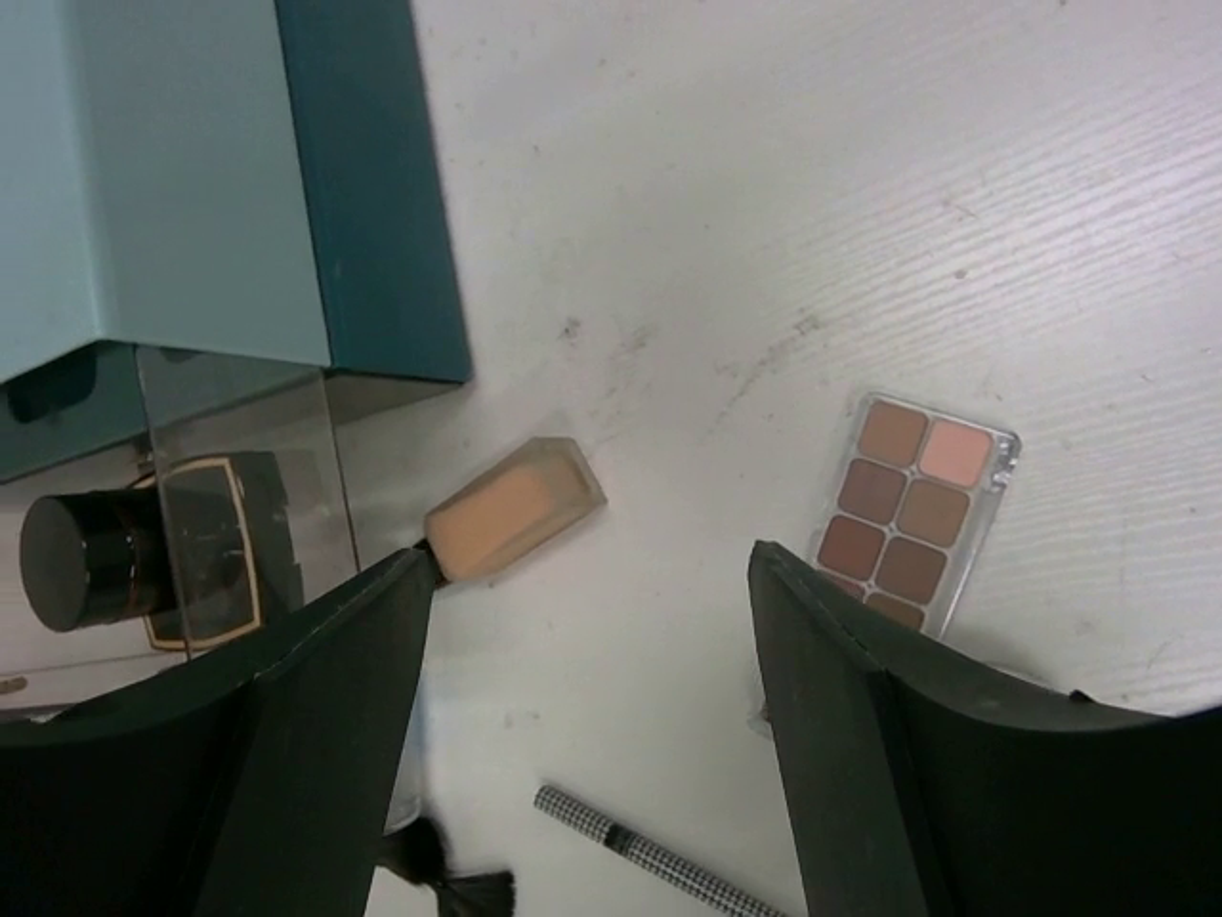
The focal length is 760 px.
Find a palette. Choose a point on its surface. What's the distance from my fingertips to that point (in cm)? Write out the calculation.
Where the fingertips would meet: at (588, 562), depth ≈ 14.9 cm
Palette: at (917, 507), depth ≈ 25.4 cm
Ahead = object depth - fingertip depth = 25.4 - 14.9 = 10.5 cm
Right of the fingertips ≈ 10.7 cm
Down from the fingertips ≈ -0.5 cm
Straight-line distance = √(ahead² + right² + down²) = √(10.5² + 10.7² + (-0.5)²) = 15.0 cm
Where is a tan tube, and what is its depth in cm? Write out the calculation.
Location: (512, 507)
Edge pixels: (485, 472), (535, 549)
Apparent size = √((535 - 485)² + (549 - 472)²) = 92 px
Physical size ≈ 3.7 cm
Depth = focal length · physical size / apparent size = 760 · 3.7 / 92 = 30.6 cm
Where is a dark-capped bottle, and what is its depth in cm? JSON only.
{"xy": [86, 558], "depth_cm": 23.1}
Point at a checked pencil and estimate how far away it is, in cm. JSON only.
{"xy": [659, 864], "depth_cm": 29.7}
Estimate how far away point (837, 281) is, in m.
0.269
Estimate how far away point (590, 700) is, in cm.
31.4
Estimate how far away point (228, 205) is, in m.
0.228
